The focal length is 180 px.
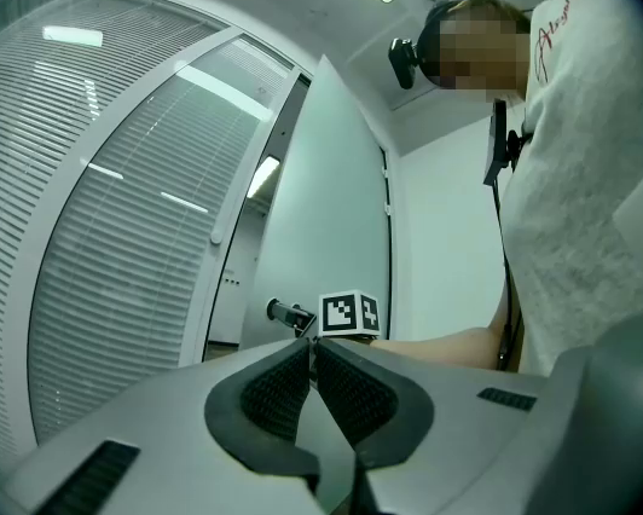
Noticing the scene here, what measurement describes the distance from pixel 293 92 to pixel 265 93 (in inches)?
11.01

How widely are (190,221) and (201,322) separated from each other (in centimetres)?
25.0

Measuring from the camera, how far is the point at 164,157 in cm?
35.8

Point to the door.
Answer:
(330,210)

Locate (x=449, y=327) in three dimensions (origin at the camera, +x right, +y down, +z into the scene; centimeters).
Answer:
(73.0, 40.0, 90.3)

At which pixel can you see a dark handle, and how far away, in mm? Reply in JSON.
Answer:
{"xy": [282, 312], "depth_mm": 331}

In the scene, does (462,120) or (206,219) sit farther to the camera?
(462,120)

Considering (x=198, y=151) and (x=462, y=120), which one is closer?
(x=198, y=151)

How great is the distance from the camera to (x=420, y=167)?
4.399ft

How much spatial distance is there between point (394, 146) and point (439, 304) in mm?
1427

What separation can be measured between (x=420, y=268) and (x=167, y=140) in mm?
1405

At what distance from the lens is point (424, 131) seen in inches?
61.73

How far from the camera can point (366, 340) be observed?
0.890ft

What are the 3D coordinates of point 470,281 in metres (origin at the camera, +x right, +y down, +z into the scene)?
(0.855, 0.140, 0.890)

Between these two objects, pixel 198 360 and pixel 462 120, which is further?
pixel 462 120

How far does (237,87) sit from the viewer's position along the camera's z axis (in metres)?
0.52

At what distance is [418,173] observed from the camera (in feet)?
4.39

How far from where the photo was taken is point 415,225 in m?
1.26

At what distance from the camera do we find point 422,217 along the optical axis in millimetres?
1230
